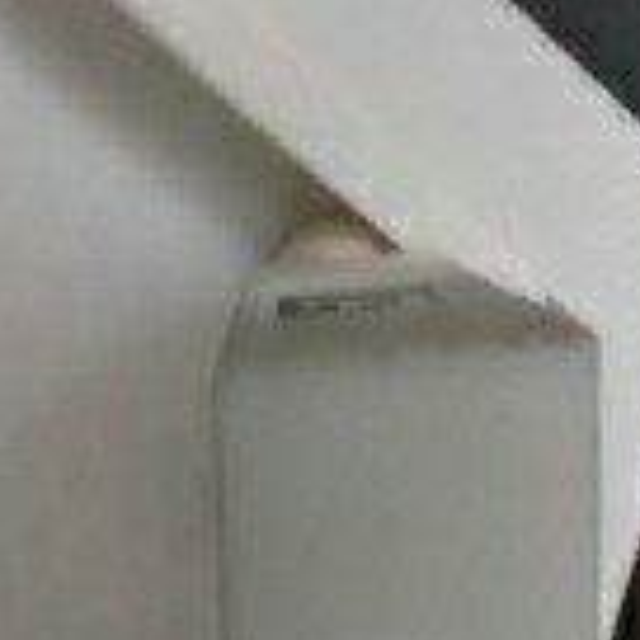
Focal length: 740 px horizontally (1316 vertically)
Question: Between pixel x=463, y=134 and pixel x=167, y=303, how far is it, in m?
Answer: 0.06 m

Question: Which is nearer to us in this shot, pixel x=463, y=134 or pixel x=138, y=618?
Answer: pixel x=463, y=134

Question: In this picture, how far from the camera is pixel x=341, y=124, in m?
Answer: 0.12 m

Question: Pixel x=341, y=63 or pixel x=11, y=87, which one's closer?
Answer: pixel x=341, y=63

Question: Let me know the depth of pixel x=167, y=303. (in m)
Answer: 0.14 m

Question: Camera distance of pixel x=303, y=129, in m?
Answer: 0.11 m

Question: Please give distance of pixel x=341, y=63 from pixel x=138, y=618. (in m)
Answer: 0.08 m

